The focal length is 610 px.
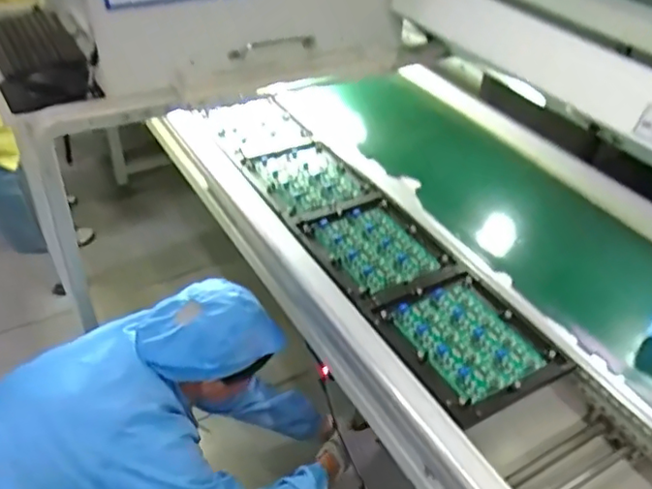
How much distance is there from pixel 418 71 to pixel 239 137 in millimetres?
405

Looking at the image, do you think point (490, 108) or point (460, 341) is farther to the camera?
point (490, 108)

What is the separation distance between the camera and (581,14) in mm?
1203

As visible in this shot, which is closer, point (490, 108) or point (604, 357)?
point (604, 357)

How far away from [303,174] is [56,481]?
686mm

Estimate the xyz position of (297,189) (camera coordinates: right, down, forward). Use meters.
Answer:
(-0.054, -0.106, 1.181)

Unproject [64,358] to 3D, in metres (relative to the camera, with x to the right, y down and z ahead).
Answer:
(-0.439, 0.192, 1.033)

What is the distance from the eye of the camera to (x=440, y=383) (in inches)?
33.43

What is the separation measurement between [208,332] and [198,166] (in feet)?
1.165

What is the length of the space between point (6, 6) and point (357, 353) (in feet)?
3.071

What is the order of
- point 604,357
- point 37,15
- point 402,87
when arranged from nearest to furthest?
point 604,357 → point 37,15 → point 402,87

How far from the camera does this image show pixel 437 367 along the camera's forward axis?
89.0cm

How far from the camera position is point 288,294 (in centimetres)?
107.5

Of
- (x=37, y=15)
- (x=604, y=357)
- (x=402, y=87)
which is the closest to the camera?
(x=604, y=357)

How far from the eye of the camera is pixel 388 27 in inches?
50.74

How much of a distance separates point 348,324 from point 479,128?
596mm

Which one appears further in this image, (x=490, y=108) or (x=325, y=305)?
(x=490, y=108)

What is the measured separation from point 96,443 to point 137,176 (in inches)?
52.14

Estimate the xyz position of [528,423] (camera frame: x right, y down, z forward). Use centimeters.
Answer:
(31.9, 28.2, 94.9)

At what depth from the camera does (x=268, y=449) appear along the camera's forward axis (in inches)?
57.89

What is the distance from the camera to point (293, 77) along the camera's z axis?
1.216m

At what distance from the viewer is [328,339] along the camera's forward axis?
3.446 ft

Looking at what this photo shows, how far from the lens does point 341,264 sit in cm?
102.1
